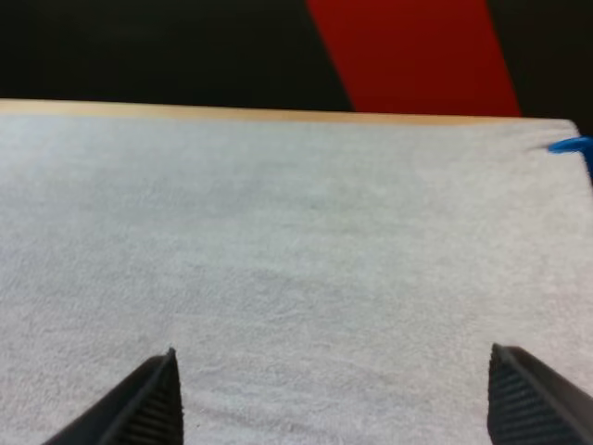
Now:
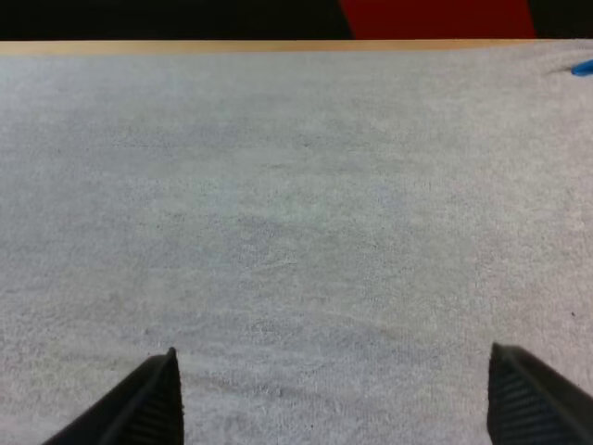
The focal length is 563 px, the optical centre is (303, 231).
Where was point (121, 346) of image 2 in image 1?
hidden
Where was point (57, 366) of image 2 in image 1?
[92, 400]
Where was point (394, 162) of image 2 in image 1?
[391, 226]
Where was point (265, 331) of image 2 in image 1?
[277, 373]
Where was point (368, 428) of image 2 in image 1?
out of view
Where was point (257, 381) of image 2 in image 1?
[270, 417]
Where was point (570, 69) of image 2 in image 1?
[546, 147]
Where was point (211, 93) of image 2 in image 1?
[227, 156]
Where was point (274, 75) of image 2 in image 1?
[284, 143]
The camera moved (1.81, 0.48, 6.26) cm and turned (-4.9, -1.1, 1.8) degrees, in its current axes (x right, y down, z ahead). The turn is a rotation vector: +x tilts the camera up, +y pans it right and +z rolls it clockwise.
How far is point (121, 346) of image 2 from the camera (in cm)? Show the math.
Match in image 1: hidden, so can't triangulate
Depth: about 39.7 cm
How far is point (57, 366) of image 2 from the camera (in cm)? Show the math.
Match in image 1: (92, 400)
Lens distortion: small
Without the rotation = (92, 400) rotated by (4.9, 1.1, -1.8) degrees = (113, 354)
Shift in x = 113 - 57 = 56 px
Pixels from centre = 113 - 303 = -190 px
Depth = (focal length * move right - pixels from centre * move ahead) / shift = (563 * 1.81 - (-190) * 6.26) / 56 = (1019.03 - (-1189.4)) / 56 = 2208.43 / 56 = 39.4 cm
